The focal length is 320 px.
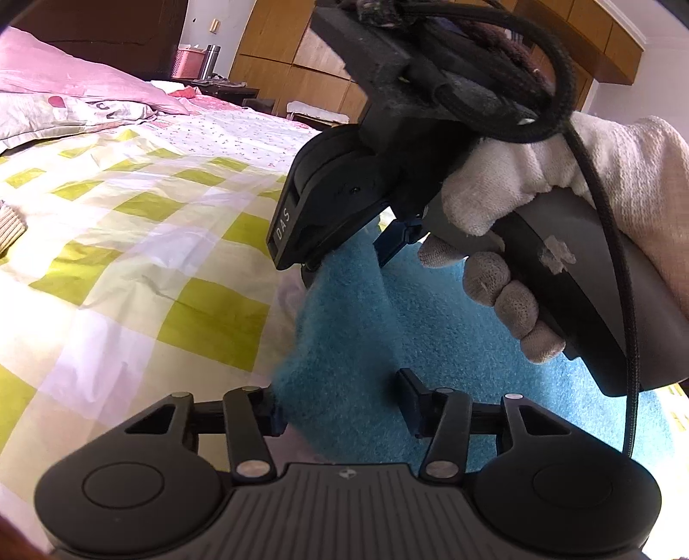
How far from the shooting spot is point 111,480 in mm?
46

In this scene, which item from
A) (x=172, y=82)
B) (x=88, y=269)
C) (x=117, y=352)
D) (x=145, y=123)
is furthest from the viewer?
(x=172, y=82)

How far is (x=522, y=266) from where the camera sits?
0.326 feet

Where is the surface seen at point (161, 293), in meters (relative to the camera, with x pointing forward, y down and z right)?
(0.169, -0.004, -0.111)

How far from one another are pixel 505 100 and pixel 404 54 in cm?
3.4

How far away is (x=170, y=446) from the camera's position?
0.061 m

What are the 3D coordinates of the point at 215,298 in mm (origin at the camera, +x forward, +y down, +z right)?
(188, -1, -82)

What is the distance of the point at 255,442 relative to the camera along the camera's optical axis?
70 millimetres

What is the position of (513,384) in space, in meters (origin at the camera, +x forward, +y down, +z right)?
(0.177, 0.052, 0.103)

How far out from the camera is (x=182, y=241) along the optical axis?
21.4cm

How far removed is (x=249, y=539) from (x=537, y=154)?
112 mm

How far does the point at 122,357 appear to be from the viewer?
13.5 cm

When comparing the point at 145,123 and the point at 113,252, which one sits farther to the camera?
the point at 145,123

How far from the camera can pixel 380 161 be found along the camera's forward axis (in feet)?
0.353

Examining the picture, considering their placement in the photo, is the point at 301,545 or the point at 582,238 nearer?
the point at 301,545

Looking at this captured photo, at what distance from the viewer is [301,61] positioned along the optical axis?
170.0 cm

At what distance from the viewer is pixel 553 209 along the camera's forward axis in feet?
0.267

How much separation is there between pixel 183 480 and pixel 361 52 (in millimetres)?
104

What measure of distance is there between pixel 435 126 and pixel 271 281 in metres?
0.166

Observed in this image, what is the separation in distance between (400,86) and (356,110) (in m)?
2.198

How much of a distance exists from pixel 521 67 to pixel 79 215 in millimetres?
309

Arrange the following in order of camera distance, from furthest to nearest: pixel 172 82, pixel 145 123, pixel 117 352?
pixel 172 82 > pixel 145 123 > pixel 117 352
